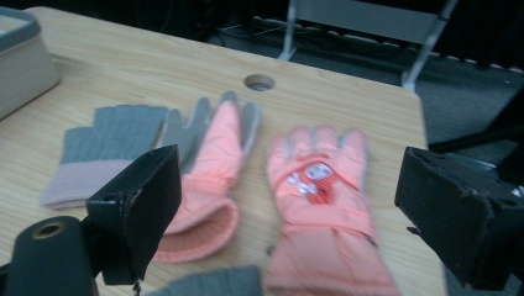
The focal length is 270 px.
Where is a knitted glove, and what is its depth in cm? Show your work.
Location: (103, 147)
Endpoints: (41, 195), (149, 106)
Apparent span = √((149 - 41)² + (195 - 106)²) = 140 px
Physical span ≈ 15.4 cm
Depth = focal length × physical span / apparent span = 270 × 15.4 / 140 = 29.7 cm
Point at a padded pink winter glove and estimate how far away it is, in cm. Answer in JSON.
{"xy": [200, 230], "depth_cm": 22.1}
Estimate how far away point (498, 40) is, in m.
1.68
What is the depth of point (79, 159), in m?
0.29
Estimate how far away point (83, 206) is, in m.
0.26
